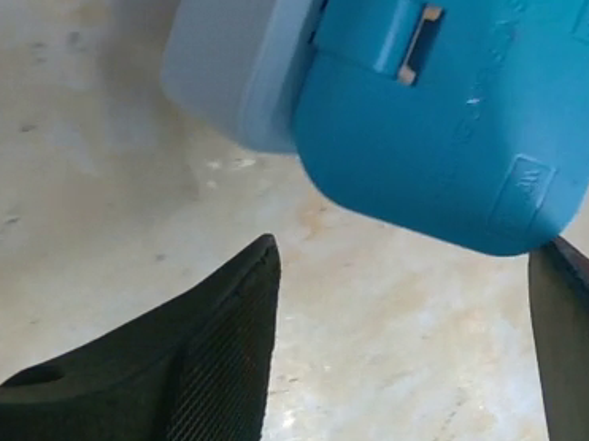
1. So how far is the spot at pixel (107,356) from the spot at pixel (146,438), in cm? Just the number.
1.8
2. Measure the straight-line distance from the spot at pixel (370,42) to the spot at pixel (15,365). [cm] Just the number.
11.1
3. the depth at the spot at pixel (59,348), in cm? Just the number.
17.1
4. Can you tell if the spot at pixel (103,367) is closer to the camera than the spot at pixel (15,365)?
yes
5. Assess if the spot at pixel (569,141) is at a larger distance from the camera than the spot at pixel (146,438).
yes
